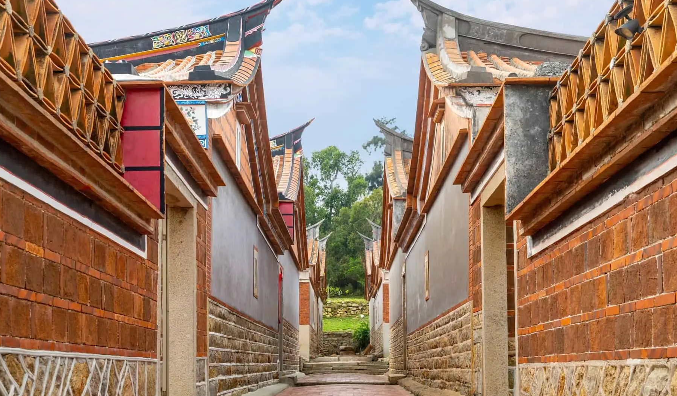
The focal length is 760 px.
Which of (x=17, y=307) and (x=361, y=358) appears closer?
(x=17, y=307)

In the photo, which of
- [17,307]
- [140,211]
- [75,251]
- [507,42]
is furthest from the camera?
[507,42]

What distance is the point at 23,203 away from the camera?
3.48 meters

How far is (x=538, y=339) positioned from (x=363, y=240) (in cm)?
4386

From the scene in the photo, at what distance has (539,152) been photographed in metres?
5.88

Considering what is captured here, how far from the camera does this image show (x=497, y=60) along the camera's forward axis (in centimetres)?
1046

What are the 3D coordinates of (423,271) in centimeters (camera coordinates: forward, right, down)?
(1444, 161, 141)

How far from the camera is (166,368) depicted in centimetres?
766

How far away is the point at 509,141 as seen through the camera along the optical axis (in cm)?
577

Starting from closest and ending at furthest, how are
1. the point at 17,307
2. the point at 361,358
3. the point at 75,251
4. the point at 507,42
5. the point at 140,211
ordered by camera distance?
the point at 17,307, the point at 75,251, the point at 140,211, the point at 507,42, the point at 361,358

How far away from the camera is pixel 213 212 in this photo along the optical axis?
9096 mm

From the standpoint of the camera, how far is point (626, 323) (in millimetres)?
3737

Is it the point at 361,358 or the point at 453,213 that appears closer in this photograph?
the point at 453,213

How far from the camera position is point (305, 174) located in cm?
6341

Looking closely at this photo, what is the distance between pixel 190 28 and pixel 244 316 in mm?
4366

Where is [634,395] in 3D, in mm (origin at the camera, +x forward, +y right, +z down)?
(3539, 1390, 928)

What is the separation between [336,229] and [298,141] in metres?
30.2

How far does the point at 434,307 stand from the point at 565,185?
7.66 m

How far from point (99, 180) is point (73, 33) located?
0.84 m

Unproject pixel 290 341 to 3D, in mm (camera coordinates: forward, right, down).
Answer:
(20764, -1312, 3948)

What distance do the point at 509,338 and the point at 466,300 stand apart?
4.02ft

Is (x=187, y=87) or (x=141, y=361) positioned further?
(x=187, y=87)

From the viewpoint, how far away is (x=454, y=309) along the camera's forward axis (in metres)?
9.80
